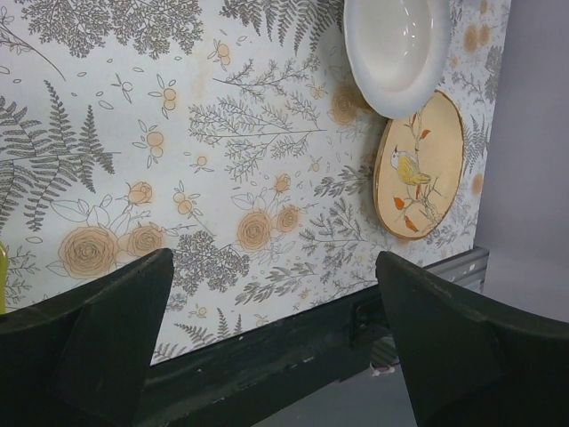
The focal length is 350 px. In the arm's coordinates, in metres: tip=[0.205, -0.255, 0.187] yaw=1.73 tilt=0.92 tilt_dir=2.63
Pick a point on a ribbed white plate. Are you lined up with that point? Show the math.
Ribbed white plate: pixel (397, 39)
Where the gripper would land if lowered straight down: (143, 206)
Gap right in the picture: about 0.291 m
Gap up in the picture: about 0.167 m
Picture right, in the arm's axes = (cos(yaw), sin(yaw)) = (cos(1.73), sin(1.73)) = (-0.159, 0.987)
Picture up, in the arm's axes = (-sin(yaw), cos(yaw)) = (-0.987, -0.159)
Move = gap right * picture right + gap up * picture up = 0.291 * (-0.159, 0.987) + 0.167 * (-0.987, -0.159) = (-0.211, 0.261) m
Target = tip + move = (0.205, -0.255) + (-0.211, 0.261) = (-0.006, 0.006) m
Length of the move = sqrt((-0.211)^2 + 0.261^2) = 0.336 m
Lined up (within 0.02 m)? 0.336 >= 0.02, so no
